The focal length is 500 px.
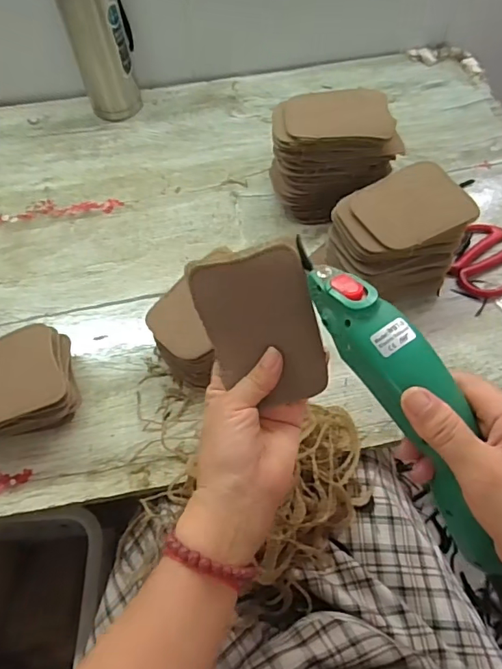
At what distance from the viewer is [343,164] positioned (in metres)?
0.571

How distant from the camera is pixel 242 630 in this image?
42.1 cm

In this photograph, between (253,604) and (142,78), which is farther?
(142,78)

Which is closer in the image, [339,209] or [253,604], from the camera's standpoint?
[253,604]

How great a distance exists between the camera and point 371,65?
2.539 ft

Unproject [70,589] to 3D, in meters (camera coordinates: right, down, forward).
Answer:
(-0.234, 0.331, 0.653)

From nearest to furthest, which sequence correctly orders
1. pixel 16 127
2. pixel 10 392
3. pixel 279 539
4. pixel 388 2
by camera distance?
1. pixel 279 539
2. pixel 10 392
3. pixel 16 127
4. pixel 388 2

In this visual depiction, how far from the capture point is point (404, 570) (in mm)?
445

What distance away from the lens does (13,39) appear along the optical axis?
81.5 cm

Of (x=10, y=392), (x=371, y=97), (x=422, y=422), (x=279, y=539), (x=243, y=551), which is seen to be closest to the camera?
(x=422, y=422)

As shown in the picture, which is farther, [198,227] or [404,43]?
[404,43]

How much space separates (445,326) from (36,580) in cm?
60.8

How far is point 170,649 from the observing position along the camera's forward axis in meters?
0.295

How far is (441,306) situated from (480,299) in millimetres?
45

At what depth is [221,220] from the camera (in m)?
0.632

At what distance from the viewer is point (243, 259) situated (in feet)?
1.131

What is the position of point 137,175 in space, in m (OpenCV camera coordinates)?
(-0.156, -0.218, 0.681)

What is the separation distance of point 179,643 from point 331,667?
4.80 inches

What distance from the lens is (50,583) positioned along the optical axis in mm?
657

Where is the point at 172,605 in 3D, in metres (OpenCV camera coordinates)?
(-0.047, 0.163, 0.302)

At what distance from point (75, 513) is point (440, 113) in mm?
742

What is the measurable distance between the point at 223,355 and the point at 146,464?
0.172 meters

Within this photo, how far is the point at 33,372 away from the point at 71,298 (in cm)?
13.6
